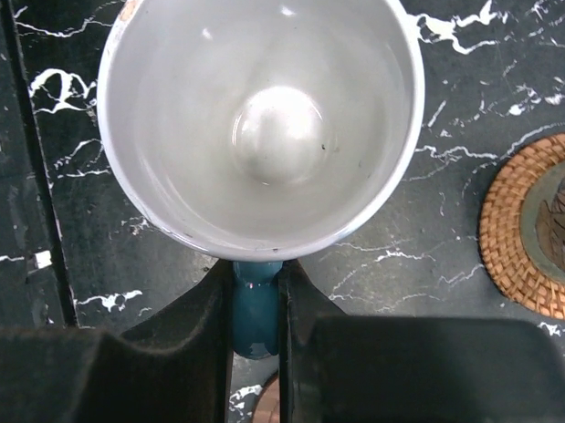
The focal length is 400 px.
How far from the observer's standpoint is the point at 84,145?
240mm

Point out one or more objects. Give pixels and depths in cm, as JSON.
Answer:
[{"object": "small cup", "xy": [261, 119], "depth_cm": 13.9}, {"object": "woven coaster", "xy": [503, 233], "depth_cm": 22.5}]

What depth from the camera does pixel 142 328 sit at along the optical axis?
76 millimetres

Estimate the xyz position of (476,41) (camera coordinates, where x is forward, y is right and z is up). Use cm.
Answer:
(22.5, 11.0, 9.7)

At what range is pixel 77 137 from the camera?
0.788 ft

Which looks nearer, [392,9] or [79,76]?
[392,9]

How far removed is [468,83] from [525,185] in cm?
6.6

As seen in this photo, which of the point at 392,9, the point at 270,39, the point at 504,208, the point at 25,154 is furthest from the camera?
the point at 25,154

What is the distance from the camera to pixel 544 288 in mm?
225

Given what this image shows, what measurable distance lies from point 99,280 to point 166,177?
16.0 centimetres

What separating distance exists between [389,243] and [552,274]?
85 millimetres

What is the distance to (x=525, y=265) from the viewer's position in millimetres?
224

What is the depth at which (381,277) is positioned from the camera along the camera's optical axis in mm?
235

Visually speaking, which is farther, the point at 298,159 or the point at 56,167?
the point at 56,167

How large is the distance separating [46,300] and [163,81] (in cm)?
20.0

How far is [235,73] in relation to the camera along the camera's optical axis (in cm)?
12.9

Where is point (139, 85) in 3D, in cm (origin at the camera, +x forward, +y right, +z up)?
(10.7, -3.9, 3.4)

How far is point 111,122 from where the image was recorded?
0.329 ft
